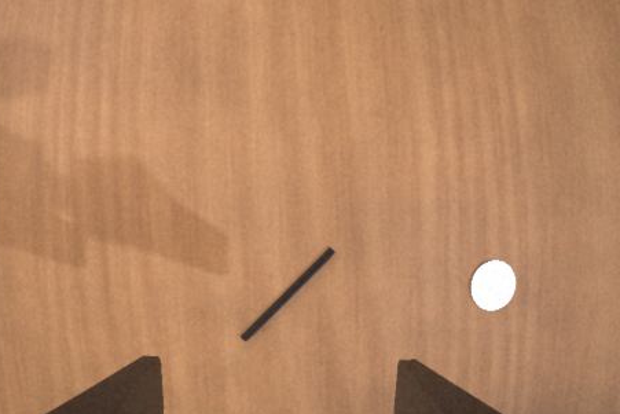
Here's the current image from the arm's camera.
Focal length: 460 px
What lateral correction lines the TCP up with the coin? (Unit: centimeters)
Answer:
10.7 cm to the right
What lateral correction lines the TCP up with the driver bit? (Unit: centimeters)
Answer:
0.4 cm to the right
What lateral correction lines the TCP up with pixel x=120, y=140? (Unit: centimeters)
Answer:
7.9 cm to the left
